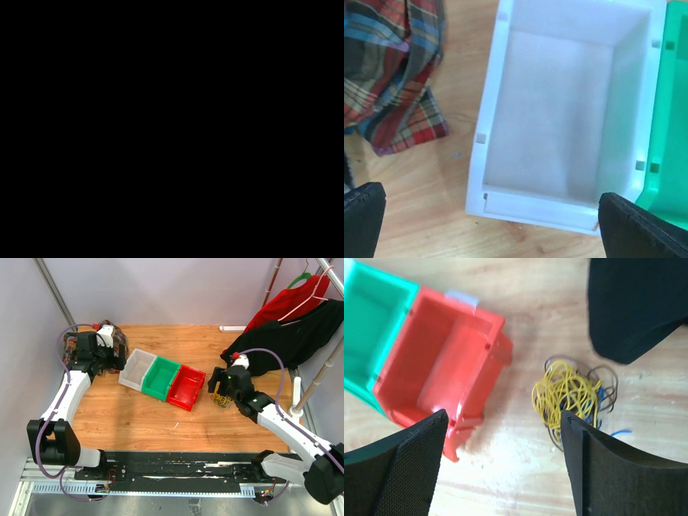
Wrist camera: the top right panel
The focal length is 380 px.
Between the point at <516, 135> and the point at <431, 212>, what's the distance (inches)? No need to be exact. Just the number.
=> 4
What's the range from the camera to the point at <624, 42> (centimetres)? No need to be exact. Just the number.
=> 33
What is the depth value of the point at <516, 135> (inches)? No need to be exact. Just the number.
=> 13
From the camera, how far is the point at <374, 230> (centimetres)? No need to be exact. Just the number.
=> 14
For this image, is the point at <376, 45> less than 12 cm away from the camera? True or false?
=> false
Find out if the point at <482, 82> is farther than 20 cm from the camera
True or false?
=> true
